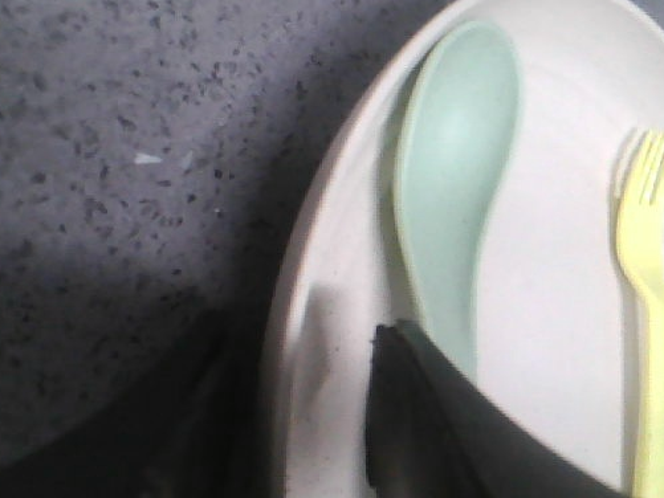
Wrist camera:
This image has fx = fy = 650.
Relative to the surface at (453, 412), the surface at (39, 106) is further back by 1.0 in.
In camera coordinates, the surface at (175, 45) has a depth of 5.1 in.
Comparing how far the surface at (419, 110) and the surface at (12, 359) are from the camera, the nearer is the surface at (12, 359).
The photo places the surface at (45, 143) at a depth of 4.5 in.
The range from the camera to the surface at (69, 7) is 4.6 in.
